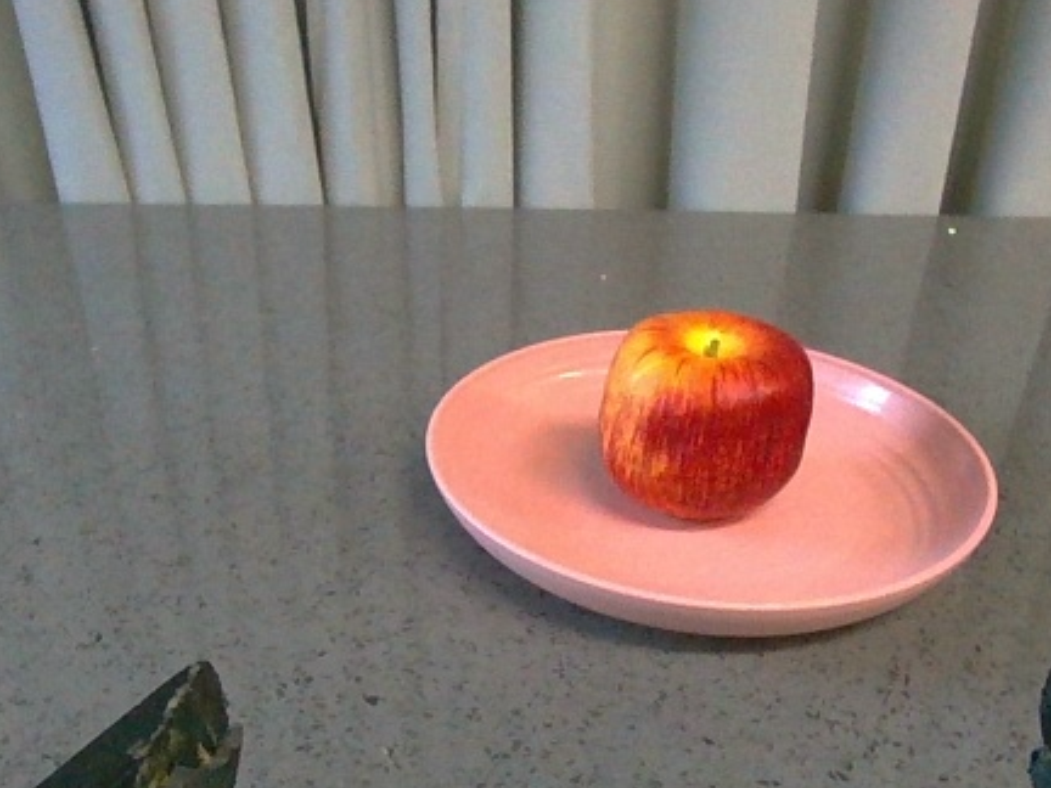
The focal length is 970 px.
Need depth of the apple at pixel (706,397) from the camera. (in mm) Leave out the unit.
299
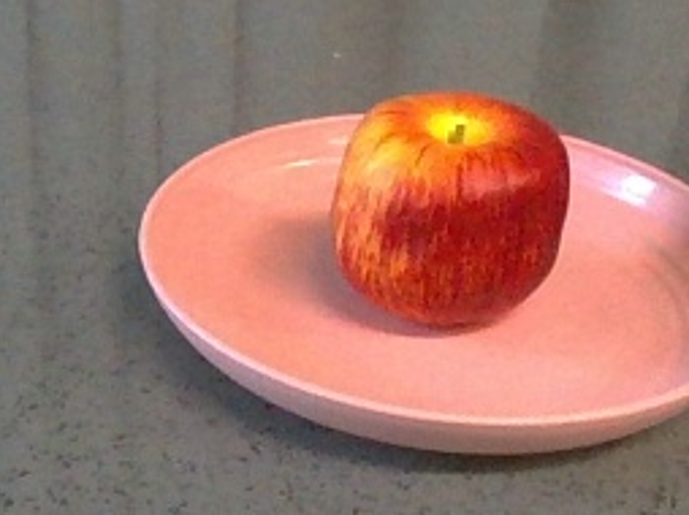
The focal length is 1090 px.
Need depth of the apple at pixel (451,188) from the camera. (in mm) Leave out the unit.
300
